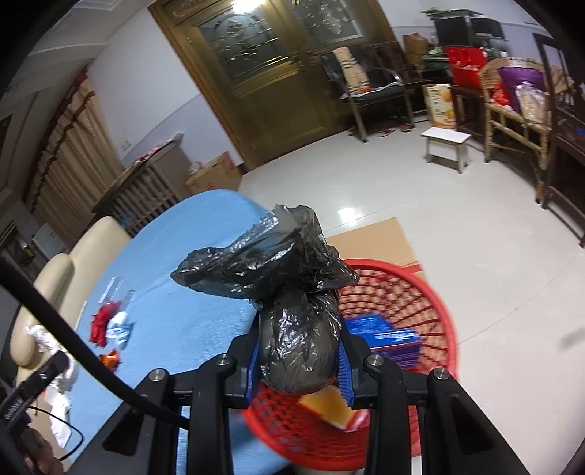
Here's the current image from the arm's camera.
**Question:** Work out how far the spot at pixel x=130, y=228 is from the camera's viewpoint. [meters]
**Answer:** 2.113 m.

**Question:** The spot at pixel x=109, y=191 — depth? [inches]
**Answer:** 66.2 in.

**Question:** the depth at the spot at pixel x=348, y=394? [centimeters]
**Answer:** 7.0 cm.

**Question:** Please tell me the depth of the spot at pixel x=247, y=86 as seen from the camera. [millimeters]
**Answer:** 1894 mm.

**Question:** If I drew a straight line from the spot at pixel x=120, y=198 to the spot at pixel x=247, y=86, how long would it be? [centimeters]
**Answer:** 184.4 cm.

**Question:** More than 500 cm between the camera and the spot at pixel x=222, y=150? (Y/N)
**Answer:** N.

